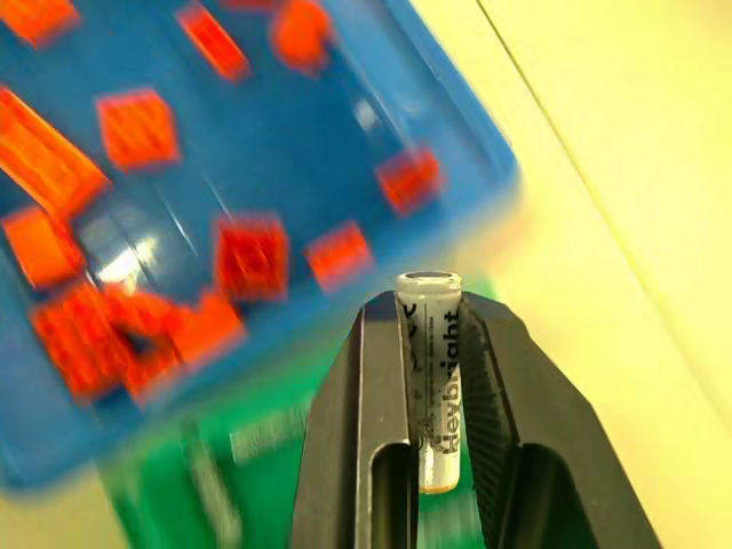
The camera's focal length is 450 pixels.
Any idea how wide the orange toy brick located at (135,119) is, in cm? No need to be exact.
4 cm
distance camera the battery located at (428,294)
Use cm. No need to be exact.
10 cm
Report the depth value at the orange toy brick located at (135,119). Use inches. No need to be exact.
9 in
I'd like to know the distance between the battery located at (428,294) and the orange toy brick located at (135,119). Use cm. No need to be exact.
20 cm
